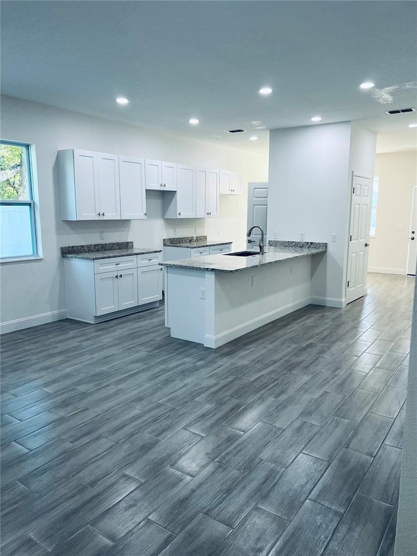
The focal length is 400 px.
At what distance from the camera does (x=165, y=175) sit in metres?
6.52

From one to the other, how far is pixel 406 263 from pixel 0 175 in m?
8.44

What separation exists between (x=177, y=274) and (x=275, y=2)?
2.79m

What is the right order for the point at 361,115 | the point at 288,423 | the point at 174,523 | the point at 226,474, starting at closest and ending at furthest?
the point at 174,523 < the point at 226,474 < the point at 288,423 < the point at 361,115

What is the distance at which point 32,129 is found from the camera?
493 centimetres

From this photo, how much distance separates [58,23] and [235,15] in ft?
3.97

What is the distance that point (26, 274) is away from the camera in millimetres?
5020

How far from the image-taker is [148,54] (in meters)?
3.25

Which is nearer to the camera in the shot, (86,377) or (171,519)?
(171,519)

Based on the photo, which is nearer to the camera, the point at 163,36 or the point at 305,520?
the point at 305,520

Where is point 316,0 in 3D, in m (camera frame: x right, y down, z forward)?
(0.66, -1.68, 2.40)

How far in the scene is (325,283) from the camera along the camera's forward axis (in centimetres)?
630

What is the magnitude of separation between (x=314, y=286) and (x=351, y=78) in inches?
131

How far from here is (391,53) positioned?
125 inches

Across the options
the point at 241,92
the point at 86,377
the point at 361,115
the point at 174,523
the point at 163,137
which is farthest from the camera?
the point at 163,137

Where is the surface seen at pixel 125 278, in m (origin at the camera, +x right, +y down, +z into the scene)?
(-1.16, 0.01, 5.55)

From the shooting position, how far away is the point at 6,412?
296cm

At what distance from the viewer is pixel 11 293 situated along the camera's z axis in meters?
4.88

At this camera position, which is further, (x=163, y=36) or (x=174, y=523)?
(x=163, y=36)

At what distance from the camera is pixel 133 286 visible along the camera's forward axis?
5699 mm

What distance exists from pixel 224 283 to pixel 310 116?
2738 millimetres

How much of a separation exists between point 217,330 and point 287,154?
11.2ft

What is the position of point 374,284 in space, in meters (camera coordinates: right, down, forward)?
(3.40, 0.13, 8.12)
